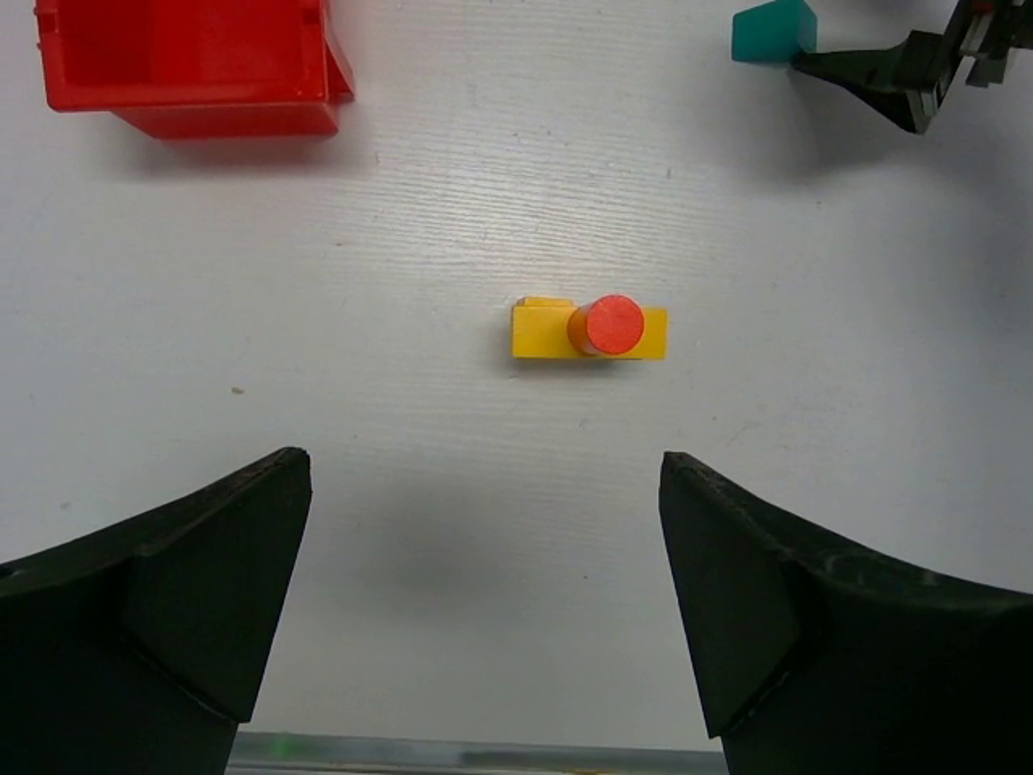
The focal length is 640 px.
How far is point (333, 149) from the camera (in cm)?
35.2
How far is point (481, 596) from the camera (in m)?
0.380
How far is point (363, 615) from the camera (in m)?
0.377
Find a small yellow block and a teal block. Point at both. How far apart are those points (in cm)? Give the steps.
Small yellow block: at (539, 318), depth ≈ 30.3 cm
Teal block: at (777, 31), depth ≈ 34.2 cm
Gap in the image plane ≈ 20.9 cm
Depth gap = 34.2 - 30.3 = 3.9 cm
Total distance = √(gap in the image plane² + depth gap²) = √(20.9² + 3.9²) = 21.3 cm
